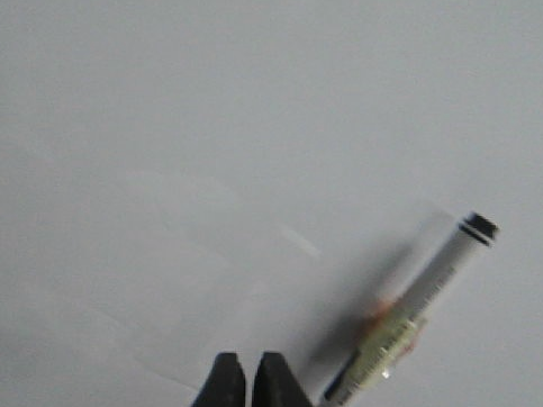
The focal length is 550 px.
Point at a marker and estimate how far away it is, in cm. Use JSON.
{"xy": [392, 335], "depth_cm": 25.6}
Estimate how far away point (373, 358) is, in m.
0.258
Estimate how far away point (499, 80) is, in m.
0.234
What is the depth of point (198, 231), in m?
0.223
